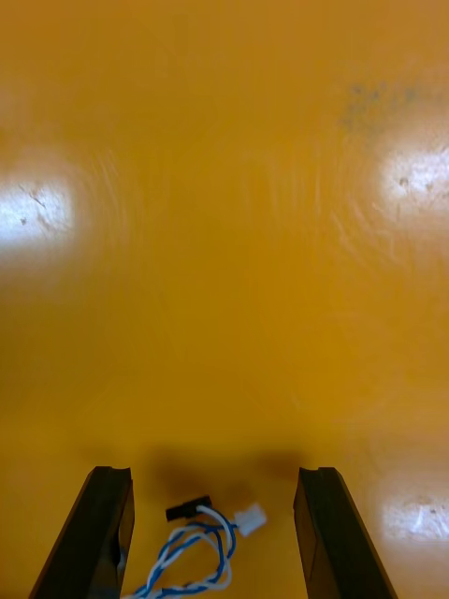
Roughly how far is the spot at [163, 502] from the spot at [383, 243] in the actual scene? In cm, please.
Roughly 10.1 cm.
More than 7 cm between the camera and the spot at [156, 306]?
yep
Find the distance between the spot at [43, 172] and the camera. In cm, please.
Around 10.1 cm.
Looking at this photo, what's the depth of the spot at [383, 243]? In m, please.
Somewhere near 0.098 m.
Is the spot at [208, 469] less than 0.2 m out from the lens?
yep
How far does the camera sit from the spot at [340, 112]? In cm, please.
About 9.4 cm.
